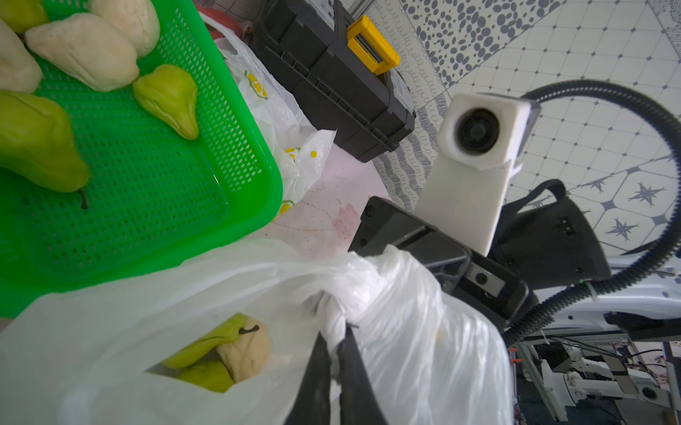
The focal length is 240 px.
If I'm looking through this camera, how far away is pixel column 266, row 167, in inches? Around 12.9in.
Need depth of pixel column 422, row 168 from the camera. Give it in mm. It's roughly 748mm from the lens.
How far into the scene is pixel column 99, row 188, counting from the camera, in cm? It's about 26.5cm away.
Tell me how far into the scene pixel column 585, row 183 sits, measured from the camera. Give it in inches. I'd say 21.4in.
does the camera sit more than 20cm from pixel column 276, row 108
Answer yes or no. yes
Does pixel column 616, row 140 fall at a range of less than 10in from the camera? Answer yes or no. no
